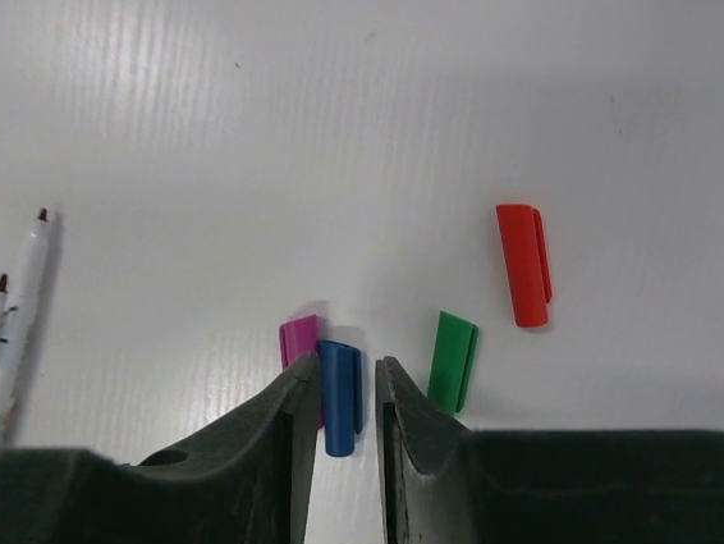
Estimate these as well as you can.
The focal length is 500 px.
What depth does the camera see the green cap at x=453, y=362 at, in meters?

0.172 m.

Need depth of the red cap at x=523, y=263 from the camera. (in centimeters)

16.6 cm.

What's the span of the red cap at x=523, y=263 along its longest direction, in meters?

0.041 m.

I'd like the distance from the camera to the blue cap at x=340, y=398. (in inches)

6.9 in.

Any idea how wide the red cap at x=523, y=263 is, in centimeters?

1.5 cm.

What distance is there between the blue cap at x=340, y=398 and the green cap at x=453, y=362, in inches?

1.6 in.

